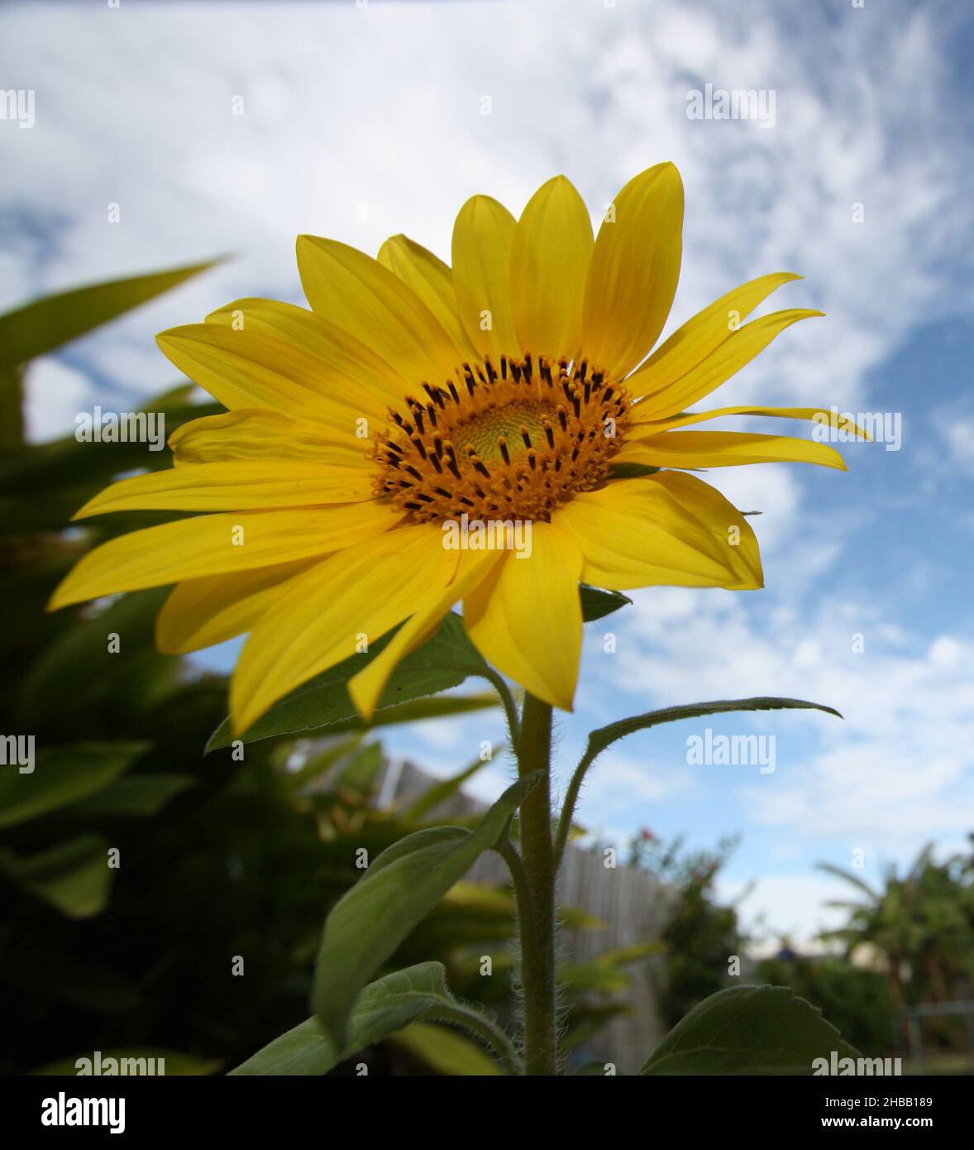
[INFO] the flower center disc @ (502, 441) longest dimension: 5.0 cm
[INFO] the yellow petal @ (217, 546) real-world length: 5.8 cm
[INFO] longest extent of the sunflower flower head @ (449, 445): 15.8 cm
